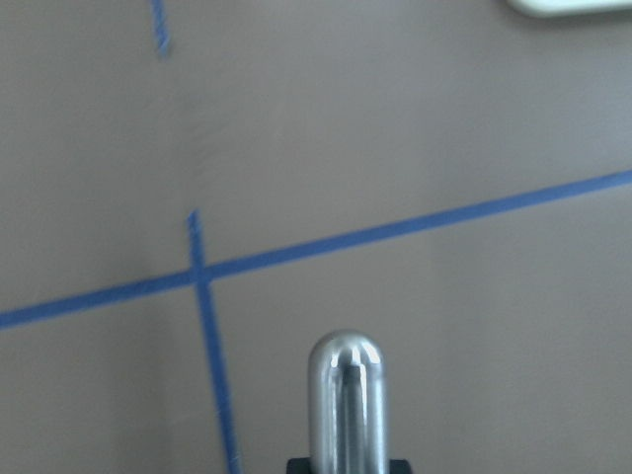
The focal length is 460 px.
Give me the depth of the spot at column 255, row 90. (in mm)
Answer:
300 millimetres from the camera.
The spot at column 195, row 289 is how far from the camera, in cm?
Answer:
Close to 27.9 centimetres.
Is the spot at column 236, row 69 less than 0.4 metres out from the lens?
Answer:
Yes
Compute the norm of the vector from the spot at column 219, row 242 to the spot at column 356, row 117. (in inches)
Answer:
About 4.9 inches, straight-line.
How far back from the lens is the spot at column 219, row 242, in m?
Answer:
Close to 0.285 metres.
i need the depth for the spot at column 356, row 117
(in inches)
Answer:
Approximately 12.1 inches.
